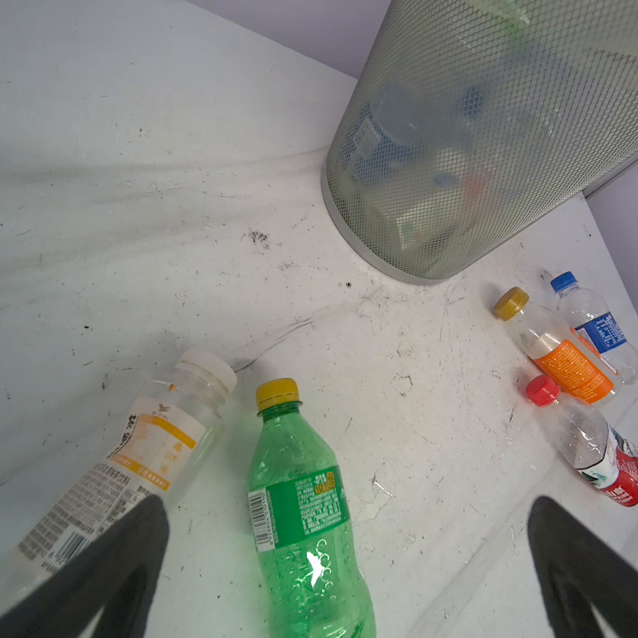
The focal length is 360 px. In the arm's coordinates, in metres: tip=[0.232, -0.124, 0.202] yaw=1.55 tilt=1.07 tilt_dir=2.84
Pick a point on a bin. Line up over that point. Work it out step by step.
Bin: pixel (485, 137)
Spot straight below the gripper: (221, 537)
Error right in the image ≈ 0.116 m
Error up in the image ≈ 0.233 m
Image right, in the arm's axes = (cos(yaw), sin(yaw)) = (cos(1.55), sin(1.55)) = (0.021, 1.000)
Image up, in the arm's axes = (-sin(yaw), cos(yaw)) = (-1.000, 0.021)
Move = error right × image right + error up × image up = 0.116 × (0.021, 1.000) + 0.233 × (-1.000, 0.021) = (-0.231, 0.121) m
Target = tip + move = (0.232, -0.124) + (-0.231, 0.121) = (0.001, -0.003) m
Distance to move = √((-0.231)² + 0.121²) = 0.261 m
Lined up already (within 0.02 m)? 0.261 ≥ 0.02, so no
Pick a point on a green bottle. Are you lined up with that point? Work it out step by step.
Green bottle: pixel (300, 497)
Spot straight below the gripper: (221, 537)
Error right in the image ≈ 0.032 m
Error up in the image ≈ 0.018 m
Image right, in the arm's axes = (cos(yaw), sin(yaw)) = (cos(1.55), sin(1.55)) = (0.021, 1.000)
Image up, in the arm's axes = (-sin(yaw), cos(yaw)) = (-1.000, 0.021)
Move = error right × image right + error up × image up = 0.032 × (0.021, 1.000) + 0.018 × (-1.000, 0.021) = (-0.017, 0.032) m
Target = tip + move = (0.232, -0.124) + (-0.017, 0.032) = (0.215, -0.092) m
Distance to move = √((-0.017)² + 0.032²) = 0.036 m
Lined up (within 0.02 m)? 0.036 ≥ 0.02, so no
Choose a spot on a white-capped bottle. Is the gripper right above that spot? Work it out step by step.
White-capped bottle: pixel (158, 441)
Spot straight below the gripper: (221, 537)
Error right in the image ≈ -0.050 m
Error up in the image ≈ 0.041 m
Image right, in the arm's axes = (cos(yaw), sin(yaw)) = (cos(1.55), sin(1.55)) = (0.021, 1.000)
Image up, in the arm's axes = (-sin(yaw), cos(yaw)) = (-1.000, 0.021)
Move = error right × image right + error up × image up = -0.050 × (0.021, 1.000) + 0.041 × (-1.000, 0.021) = (-0.042, -0.049) m
Target = tip + move = (0.232, -0.124) + (-0.042, -0.049) = (0.190, -0.173) m
Distance to move = √((-0.042)² + (-0.049)²) = 0.065 m
Lined up (within 0.02 m)? 0.065 ≥ 0.02, so no
